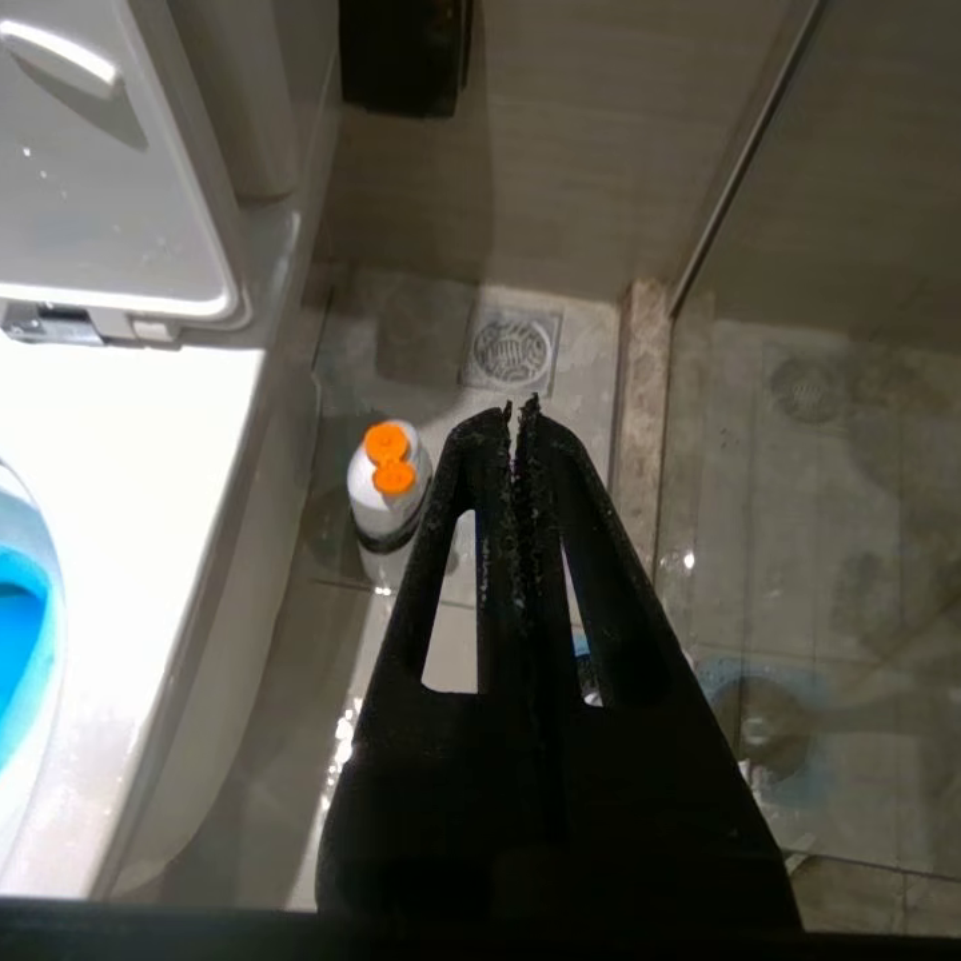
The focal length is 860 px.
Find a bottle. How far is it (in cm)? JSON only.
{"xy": [387, 482], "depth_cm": 62.0}
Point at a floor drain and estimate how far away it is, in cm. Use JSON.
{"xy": [511, 338], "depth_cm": 97.6}
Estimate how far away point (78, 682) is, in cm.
43.6
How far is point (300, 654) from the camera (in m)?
0.856
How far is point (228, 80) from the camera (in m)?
0.390
